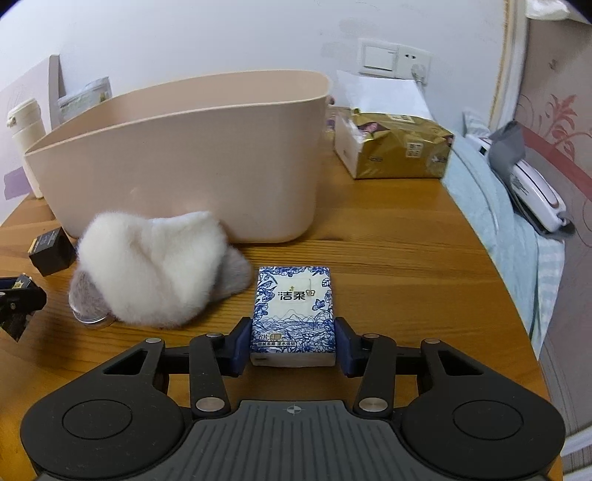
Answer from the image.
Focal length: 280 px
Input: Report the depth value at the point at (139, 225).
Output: 0.154 m
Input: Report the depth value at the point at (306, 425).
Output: 0.051 m
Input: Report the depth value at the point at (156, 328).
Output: 0.170 m
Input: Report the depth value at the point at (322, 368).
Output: 0.153 m
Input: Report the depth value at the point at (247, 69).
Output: 0.501 m
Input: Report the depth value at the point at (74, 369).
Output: 0.140 m
